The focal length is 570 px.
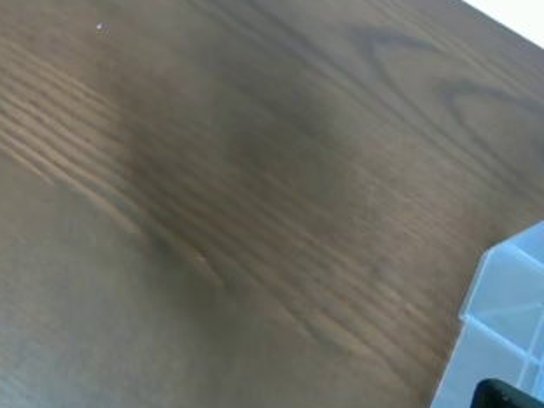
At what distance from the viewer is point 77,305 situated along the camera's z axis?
36.3 cm

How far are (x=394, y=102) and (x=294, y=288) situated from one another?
0.186 metres

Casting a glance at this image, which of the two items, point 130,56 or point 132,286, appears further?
point 130,56

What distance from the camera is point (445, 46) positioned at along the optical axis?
1.748 ft

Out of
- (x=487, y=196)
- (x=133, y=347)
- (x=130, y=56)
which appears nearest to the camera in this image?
(x=133, y=347)

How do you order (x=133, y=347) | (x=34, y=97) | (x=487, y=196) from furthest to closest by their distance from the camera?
(x=487, y=196) → (x=34, y=97) → (x=133, y=347)

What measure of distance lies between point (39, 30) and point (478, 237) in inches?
14.98

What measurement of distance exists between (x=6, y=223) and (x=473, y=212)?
0.361 m

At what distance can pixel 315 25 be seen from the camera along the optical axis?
0.496m

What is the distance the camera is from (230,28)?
46.7 cm

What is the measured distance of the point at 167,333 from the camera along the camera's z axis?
377 millimetres

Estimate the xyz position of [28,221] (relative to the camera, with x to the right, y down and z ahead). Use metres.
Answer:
(-0.166, 0.012, 0.368)

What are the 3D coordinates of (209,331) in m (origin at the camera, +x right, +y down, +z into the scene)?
(-0.044, 0.088, 0.387)

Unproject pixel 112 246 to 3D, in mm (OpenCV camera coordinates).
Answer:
(-111, 29, 383)

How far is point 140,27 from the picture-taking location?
44.2 cm

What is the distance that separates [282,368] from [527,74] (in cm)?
35.5

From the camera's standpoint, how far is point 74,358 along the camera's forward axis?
352 millimetres

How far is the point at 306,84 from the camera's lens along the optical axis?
0.474 m

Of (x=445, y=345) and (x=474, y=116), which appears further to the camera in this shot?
(x=474, y=116)

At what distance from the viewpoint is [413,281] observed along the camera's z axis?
0.450 meters

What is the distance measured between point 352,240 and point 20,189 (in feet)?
0.809

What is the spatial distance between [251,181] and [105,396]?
0.608 feet

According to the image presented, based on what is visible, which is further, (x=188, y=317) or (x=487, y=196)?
(x=487, y=196)
